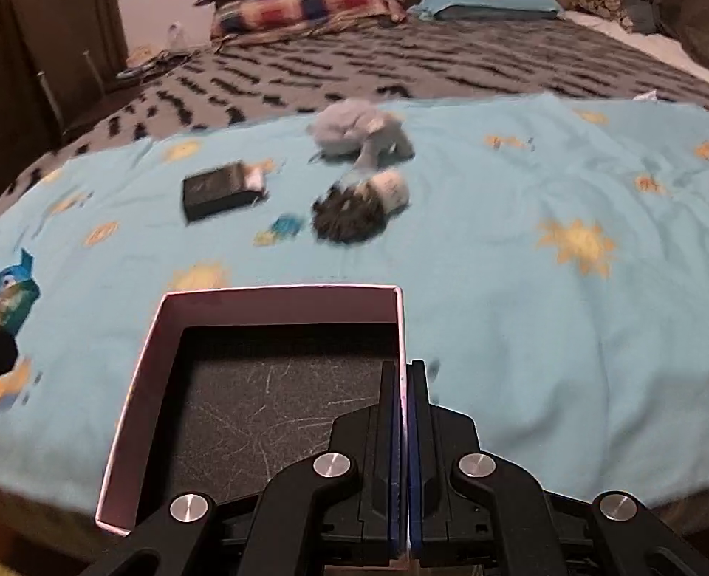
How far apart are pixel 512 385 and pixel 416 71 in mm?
747

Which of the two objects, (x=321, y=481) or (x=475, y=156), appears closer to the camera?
(x=321, y=481)

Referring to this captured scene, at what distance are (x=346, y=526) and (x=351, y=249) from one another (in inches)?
11.32

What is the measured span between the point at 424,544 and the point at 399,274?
0.252 meters

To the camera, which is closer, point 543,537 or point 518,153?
point 543,537

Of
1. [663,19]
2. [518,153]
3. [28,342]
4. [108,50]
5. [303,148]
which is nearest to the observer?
[28,342]

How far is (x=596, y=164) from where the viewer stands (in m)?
0.411

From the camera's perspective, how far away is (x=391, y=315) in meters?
0.140

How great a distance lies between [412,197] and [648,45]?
1.229 metres

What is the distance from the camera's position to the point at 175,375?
0.455 ft

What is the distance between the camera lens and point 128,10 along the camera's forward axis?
68.59 inches

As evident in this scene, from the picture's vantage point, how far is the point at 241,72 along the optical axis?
3.628ft

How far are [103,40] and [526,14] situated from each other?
1880 mm

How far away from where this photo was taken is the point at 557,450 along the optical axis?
209 mm

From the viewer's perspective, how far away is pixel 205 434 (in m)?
0.125

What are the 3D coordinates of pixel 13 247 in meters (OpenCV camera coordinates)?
(-0.445, -0.045, 0.468)

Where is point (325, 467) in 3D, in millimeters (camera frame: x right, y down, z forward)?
(-6, 33, 78)

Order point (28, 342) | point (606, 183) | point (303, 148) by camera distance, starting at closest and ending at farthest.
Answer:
point (28, 342) < point (606, 183) < point (303, 148)

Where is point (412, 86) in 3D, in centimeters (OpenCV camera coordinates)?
(9.3, -33.6, 70.5)

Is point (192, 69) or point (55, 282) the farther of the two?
point (192, 69)

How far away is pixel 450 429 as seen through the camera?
93mm

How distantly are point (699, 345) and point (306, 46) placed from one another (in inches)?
54.92

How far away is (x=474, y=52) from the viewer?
0.942 m
